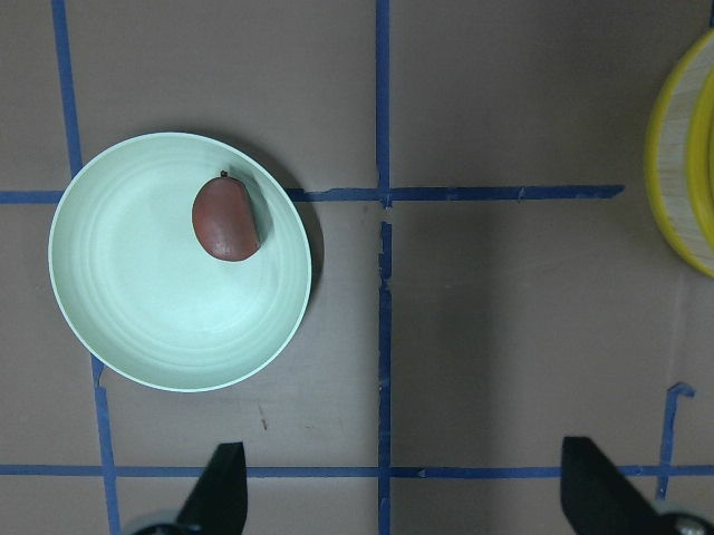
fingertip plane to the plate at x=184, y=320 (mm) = 262
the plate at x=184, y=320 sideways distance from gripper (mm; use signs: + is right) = -158
